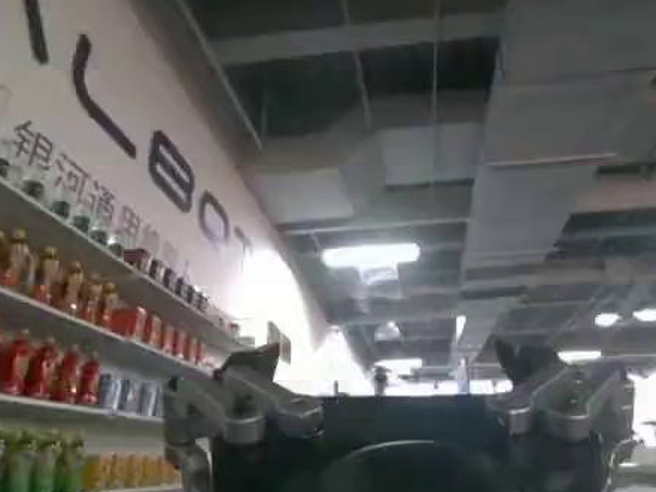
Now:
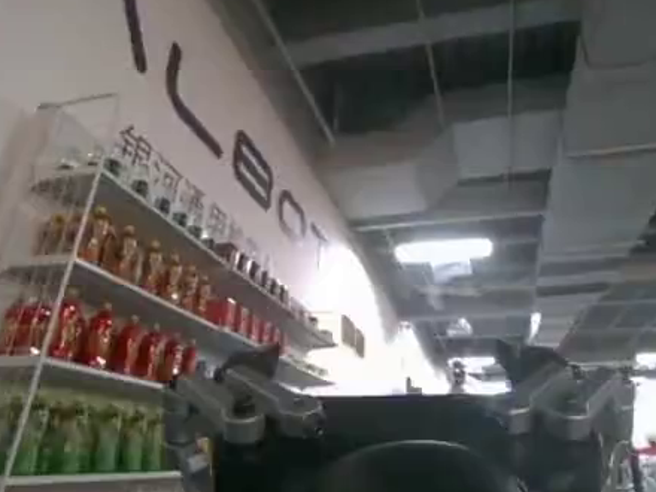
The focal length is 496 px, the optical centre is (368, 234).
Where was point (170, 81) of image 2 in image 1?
[77, 74]
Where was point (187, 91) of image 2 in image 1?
[96, 87]
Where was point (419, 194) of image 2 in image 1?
[347, 199]
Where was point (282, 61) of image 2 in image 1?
[205, 60]
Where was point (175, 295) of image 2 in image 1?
[74, 306]
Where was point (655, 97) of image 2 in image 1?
[566, 113]
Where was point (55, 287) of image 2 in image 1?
out of view
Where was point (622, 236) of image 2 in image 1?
[539, 243]
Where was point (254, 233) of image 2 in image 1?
[172, 237]
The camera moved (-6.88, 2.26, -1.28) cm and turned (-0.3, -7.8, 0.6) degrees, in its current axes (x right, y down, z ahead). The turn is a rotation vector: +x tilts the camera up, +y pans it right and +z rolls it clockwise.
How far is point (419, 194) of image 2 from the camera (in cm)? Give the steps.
In image 1: (347, 199)
Lens distortion: small
Corrected for the turn = (347, 199) rotated by (0.3, 7.8, -0.6) degrees = (414, 196)
Shift in x = 414 - 419 = -5 px, too small to triangulate
Depth by eye ~ 534.2 cm
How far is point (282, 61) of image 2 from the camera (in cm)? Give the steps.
In image 1: (205, 60)
Lens distortion: small
Corrected for the turn = (205, 60) rotated by (0.3, 7.8, -0.6) degrees = (275, 64)
Shift in x = 275 - 282 = -7 px, too small to triangulate
Depth by eye ~ 439.6 cm
